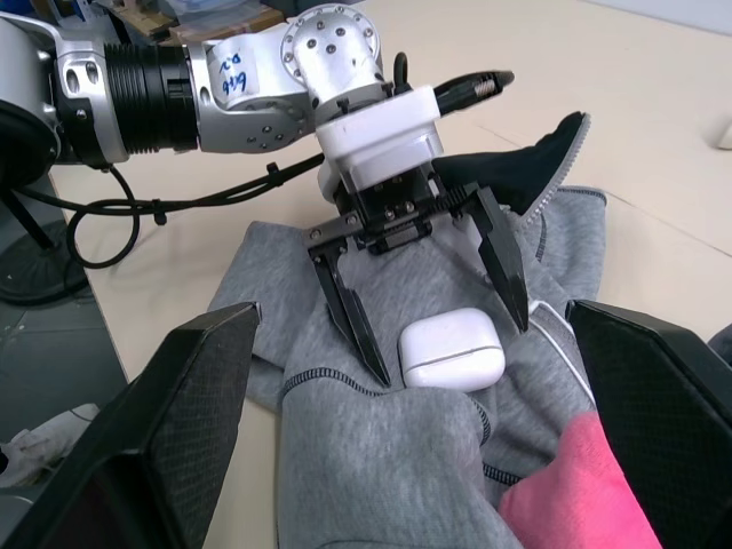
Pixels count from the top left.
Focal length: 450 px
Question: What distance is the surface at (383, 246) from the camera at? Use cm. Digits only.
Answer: 24.6

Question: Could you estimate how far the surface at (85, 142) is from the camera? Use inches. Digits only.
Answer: 8.9

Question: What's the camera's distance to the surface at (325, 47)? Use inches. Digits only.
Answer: 8.6

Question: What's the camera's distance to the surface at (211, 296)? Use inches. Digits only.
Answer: 13.4

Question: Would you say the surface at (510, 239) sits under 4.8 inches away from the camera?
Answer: no

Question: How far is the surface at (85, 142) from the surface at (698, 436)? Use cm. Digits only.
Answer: 26.3

